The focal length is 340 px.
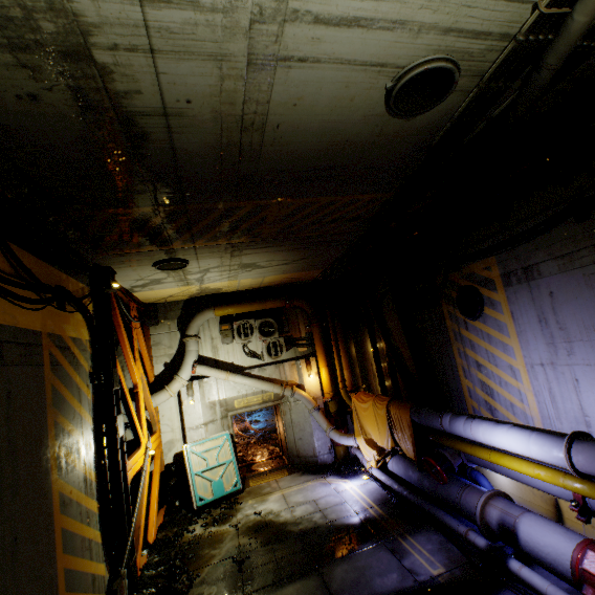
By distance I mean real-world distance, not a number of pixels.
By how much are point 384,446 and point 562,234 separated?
25.4ft

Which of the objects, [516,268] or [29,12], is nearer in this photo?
[29,12]

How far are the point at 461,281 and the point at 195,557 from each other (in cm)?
932

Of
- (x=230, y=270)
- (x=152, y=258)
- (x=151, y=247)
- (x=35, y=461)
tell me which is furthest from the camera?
(x=230, y=270)

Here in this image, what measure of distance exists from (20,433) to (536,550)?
7.77 meters

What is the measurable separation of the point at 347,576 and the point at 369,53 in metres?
8.47

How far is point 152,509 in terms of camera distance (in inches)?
390

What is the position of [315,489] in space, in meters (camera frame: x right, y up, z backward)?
(0.60, -6.13, -10.75)

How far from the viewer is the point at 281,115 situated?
3.94 metres

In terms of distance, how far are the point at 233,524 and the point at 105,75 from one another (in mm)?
10647

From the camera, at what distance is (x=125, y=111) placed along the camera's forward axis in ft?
11.5

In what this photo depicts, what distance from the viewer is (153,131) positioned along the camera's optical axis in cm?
386

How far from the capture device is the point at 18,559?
375 centimetres

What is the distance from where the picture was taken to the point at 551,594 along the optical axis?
15.8 ft

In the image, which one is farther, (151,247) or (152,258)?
(152,258)

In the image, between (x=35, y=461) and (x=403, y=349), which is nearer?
(x=35, y=461)

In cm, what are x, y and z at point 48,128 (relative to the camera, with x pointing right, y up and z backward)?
(-257, 176, -358)

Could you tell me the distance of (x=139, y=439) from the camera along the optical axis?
9462 mm

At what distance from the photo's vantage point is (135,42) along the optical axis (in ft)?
9.20

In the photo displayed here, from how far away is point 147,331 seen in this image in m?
12.6

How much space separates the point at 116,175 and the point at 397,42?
3.75m

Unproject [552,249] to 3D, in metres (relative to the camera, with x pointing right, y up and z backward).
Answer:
(4.49, 0.84, -5.69)

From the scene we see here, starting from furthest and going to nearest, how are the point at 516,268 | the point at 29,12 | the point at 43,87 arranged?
the point at 516,268 > the point at 43,87 > the point at 29,12
